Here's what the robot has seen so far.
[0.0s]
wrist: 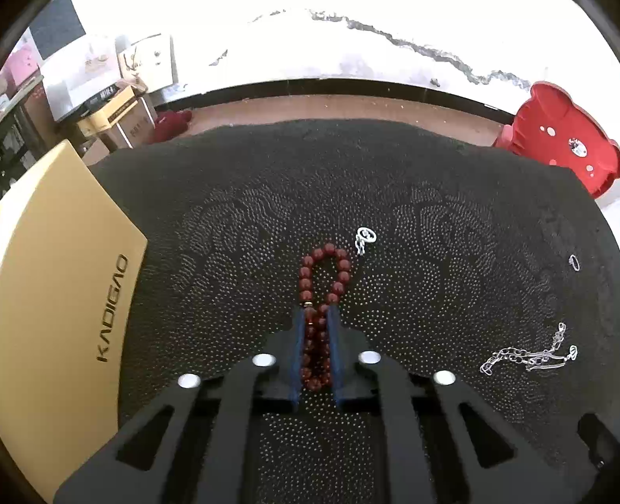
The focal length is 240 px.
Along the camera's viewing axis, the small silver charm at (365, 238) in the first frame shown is 156 mm out.
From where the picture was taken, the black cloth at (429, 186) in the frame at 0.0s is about 180 mm away.
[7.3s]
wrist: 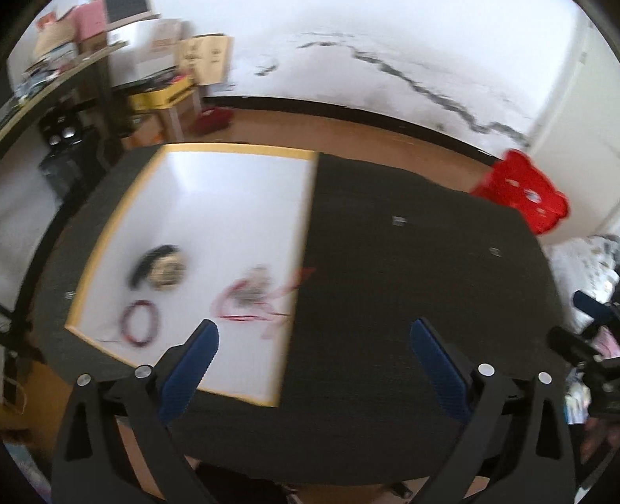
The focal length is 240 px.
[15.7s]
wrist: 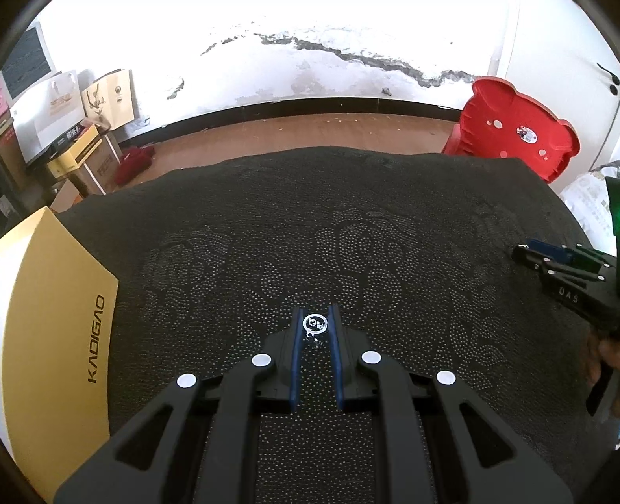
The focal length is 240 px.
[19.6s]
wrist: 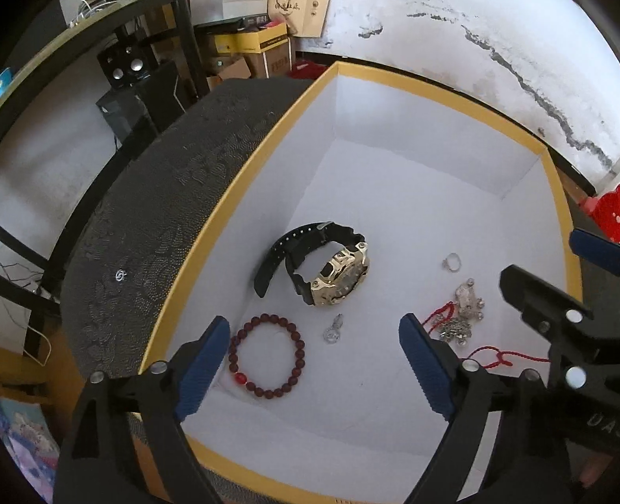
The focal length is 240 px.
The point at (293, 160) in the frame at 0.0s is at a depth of 199 mm.
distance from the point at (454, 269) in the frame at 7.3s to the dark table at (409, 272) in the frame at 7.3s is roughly 97 mm
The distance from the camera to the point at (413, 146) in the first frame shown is 208 mm.
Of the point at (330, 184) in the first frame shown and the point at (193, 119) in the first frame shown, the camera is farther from the point at (193, 119) in the first frame shown.
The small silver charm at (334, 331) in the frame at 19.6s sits 185 mm from the camera.
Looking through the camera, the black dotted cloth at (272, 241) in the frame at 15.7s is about 200 mm away.
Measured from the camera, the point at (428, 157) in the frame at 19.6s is 241 mm away.
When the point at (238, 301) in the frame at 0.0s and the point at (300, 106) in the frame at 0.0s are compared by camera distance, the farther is the point at (300, 106) in the frame at 0.0s.
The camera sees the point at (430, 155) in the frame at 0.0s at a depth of 201 mm.
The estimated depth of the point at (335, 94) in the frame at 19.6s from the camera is 211 mm.
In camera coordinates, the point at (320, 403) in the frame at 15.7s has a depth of 130 mm.
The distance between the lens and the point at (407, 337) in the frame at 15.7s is 152 mm.
